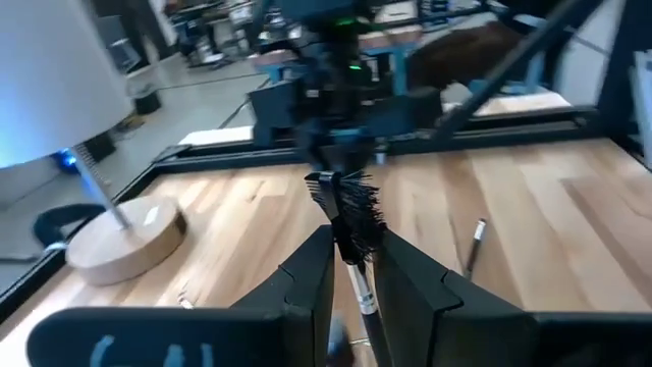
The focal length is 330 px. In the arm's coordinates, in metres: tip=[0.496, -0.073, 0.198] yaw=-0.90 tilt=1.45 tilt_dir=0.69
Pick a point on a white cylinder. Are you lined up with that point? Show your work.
White cylinder: at (64, 101)
Where the gripper would land if lowered vertically: (358, 243)
Offset right in the image ≈ -0.247 m
Offset up in the image ≈ 0.210 m
Image right, in the arm's axes = (cos(yaw), sin(yaw)) = (cos(-0.90), sin(-0.90)) = (0.622, -0.783)
Image up, in the arm's axes = (-sin(yaw), cos(yaw)) = (0.783, 0.622)
Move = offset right × image right + offset up × image up = -0.247 × (0.622, -0.783) + 0.210 × (0.783, 0.622) = (0.011, 0.324) m
Target = tip + move = (0.496, -0.073) + (0.011, 0.324) = (0.507, 0.251) m
Distance to move = √(0.011² + 0.324²) = 0.324 m
Lined up (within 0.02 m)? 0.324 ≥ 0.02, so no
